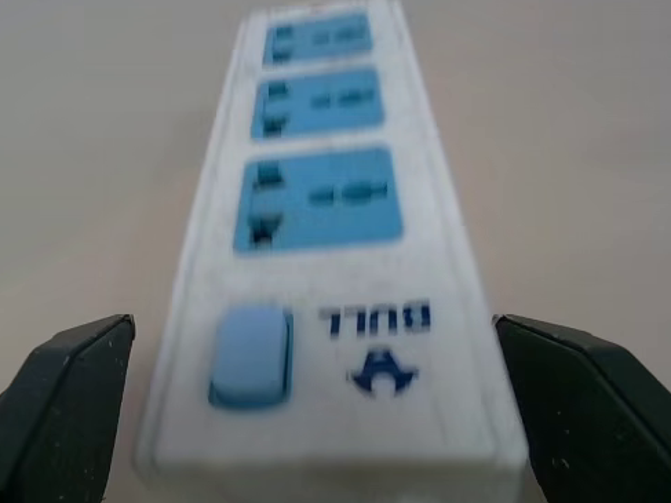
If the left arm grips the power strip across its width and the right arm grips the blue switch the same way, which arm's gripper is open wider, left arm or right arm?
left arm
Claim one says the blue switch is the smaller object; claim two says the power strip is the smaller object. Which is wrong, claim one or claim two?
claim two
